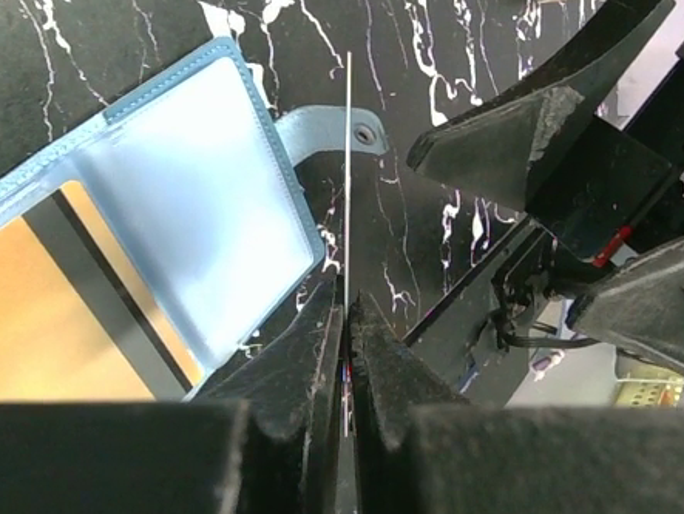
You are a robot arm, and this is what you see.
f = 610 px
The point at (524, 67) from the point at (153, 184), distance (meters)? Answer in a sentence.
The point at (153, 184) lies at a distance from the point at (524, 67) of about 0.328 meters.
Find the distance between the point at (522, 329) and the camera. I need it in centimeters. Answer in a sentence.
Relative to the camera, the point at (522, 329) sits at a depth of 47.4 centimeters.
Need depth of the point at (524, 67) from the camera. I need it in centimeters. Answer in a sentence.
The camera is separated from the point at (524, 67) by 43.1 centimeters.
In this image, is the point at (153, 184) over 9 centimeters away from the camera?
yes
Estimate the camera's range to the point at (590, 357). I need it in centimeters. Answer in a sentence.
Along the camera's viewing axis, the point at (590, 357) is 68.1 centimeters out.
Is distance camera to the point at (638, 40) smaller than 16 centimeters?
no
